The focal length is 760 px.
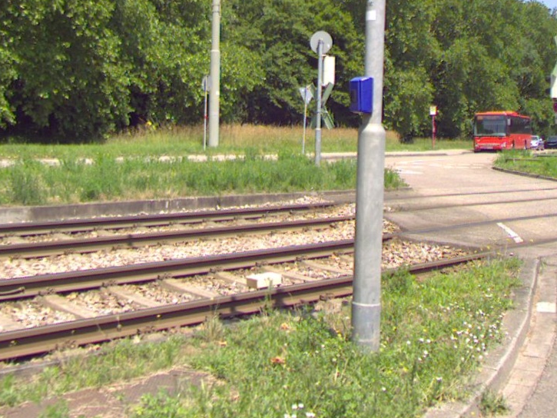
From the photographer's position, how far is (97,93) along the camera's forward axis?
35008 millimetres

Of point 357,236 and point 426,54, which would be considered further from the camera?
point 426,54

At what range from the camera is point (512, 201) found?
50.3ft

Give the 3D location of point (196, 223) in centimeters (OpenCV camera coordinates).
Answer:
(-127, 20, 1167)

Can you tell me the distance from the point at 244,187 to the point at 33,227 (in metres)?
4.93

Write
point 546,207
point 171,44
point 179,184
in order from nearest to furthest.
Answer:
point 179,184 → point 546,207 → point 171,44

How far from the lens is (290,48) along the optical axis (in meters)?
57.6

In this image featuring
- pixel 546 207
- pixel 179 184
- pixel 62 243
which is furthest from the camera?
pixel 546 207

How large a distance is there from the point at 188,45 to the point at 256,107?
17.4 metres

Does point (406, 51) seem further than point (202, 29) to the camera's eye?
Yes

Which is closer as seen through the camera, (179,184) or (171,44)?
(179,184)

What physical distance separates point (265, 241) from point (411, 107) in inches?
2452

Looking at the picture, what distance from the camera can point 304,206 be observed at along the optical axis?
1334 cm

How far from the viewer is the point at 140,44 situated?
35.6 metres

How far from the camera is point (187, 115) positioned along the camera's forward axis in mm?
40942

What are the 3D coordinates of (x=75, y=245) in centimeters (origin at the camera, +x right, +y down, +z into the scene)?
(-229, 39, 851)

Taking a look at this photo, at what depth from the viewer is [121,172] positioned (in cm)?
1534

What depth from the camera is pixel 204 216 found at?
11756mm

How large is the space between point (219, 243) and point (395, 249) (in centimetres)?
215

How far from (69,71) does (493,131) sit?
3600 centimetres

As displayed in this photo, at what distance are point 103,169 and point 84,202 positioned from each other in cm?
393

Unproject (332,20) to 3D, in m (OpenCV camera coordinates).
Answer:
(4.30, -14.70, 60.99)

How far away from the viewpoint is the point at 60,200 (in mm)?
11155
